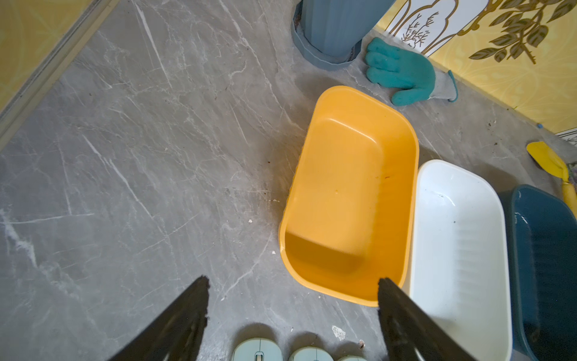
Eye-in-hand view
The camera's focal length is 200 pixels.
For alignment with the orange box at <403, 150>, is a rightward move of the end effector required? Yes
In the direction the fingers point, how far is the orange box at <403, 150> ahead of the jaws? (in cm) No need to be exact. Approx. 23 cm.
